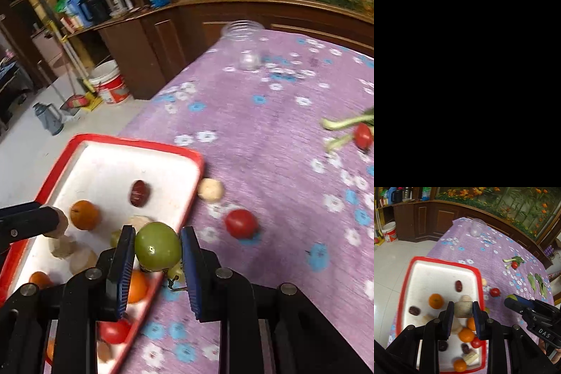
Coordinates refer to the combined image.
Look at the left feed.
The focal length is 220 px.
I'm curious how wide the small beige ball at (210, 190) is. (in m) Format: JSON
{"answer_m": 0.030}

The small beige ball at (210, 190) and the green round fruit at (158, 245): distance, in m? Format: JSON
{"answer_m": 0.135}

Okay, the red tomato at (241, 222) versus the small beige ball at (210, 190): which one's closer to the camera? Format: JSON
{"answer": "red tomato"}

